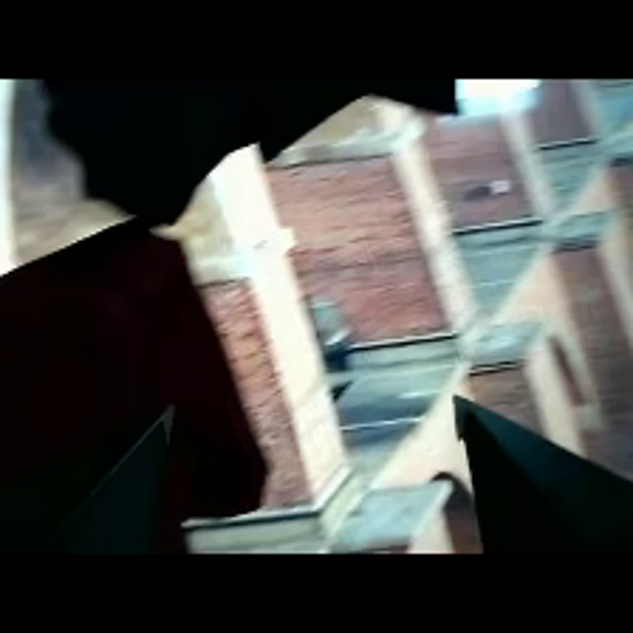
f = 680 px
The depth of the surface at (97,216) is 16 in.
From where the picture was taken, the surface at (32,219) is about 15 in away.
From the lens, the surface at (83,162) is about 16 in away.
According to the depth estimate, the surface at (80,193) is 16 in from the camera.
